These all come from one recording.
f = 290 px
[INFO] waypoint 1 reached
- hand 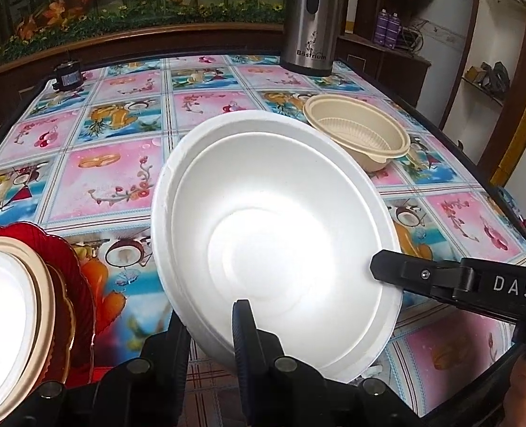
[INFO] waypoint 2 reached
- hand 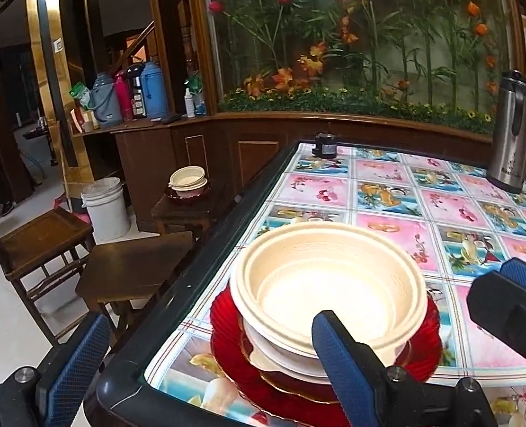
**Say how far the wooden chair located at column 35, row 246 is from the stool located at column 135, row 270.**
About 51.6 cm apart.

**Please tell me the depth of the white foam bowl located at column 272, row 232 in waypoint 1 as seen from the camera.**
Looks like 17.6 cm.

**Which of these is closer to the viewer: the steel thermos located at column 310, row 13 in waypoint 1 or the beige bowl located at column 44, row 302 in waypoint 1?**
The beige bowl is nearer the lens.

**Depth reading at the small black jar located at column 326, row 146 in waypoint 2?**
It's about 71.7 cm away.

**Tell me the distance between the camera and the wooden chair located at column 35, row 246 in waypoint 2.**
Roughly 88.7 cm from the viewpoint.

